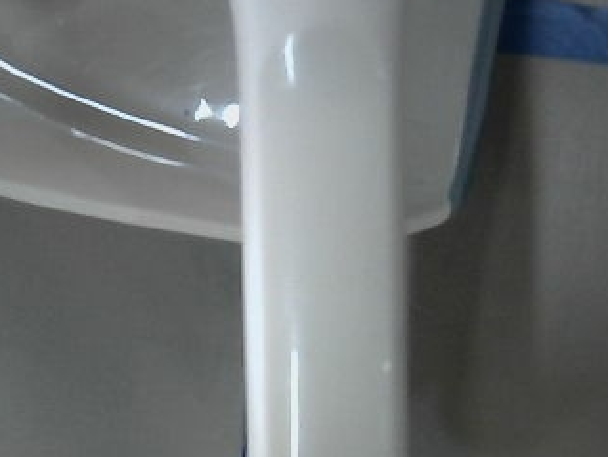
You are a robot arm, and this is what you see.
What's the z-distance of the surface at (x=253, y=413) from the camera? Roughly 0.128 meters from the viewpoint.
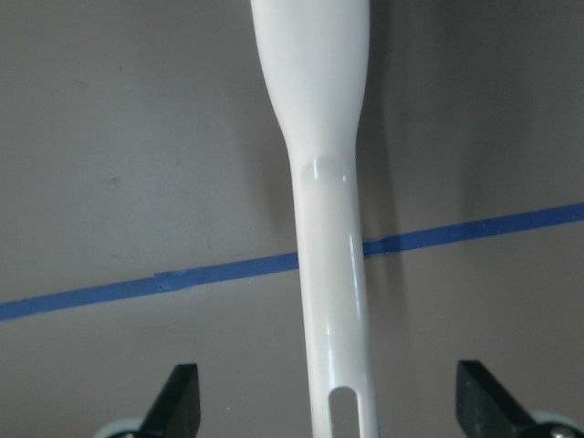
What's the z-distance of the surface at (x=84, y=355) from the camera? Roughly 0.237 meters from the viewpoint.
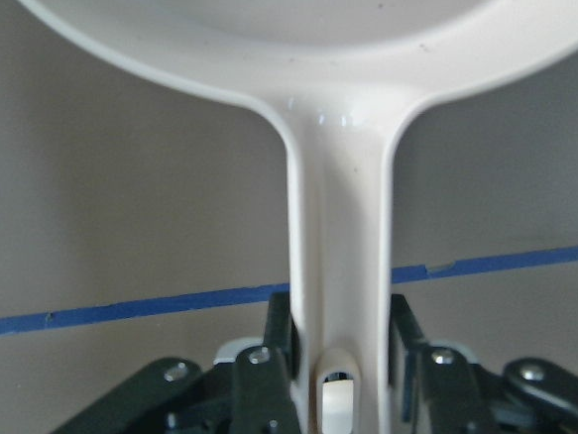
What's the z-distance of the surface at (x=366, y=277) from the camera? Roughly 0.144 meters from the viewpoint.
